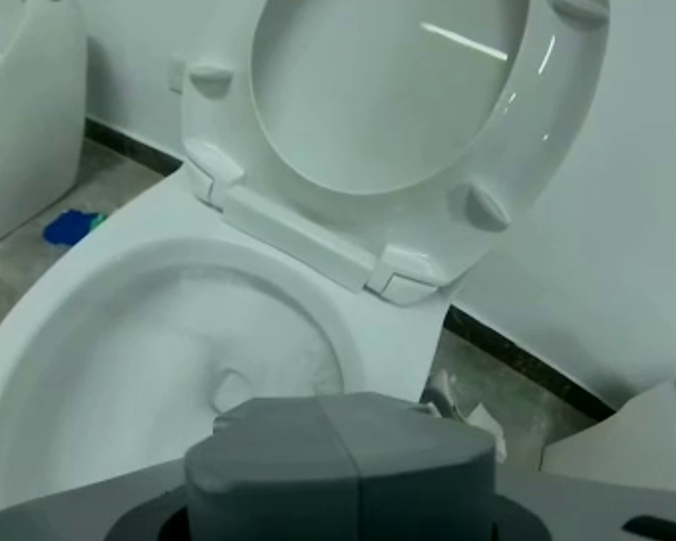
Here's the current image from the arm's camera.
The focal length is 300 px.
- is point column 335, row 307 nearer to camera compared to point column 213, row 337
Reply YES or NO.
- YES
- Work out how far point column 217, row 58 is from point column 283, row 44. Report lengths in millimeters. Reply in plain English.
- Roughly 64 mm.
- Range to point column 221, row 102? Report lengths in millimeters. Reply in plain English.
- It's about 274 mm away.
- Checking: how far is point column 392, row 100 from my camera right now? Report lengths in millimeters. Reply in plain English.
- Roughly 270 mm from the viewpoint.
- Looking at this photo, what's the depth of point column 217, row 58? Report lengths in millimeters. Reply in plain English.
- Close to 244 mm.
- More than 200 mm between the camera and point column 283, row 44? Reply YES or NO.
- YES
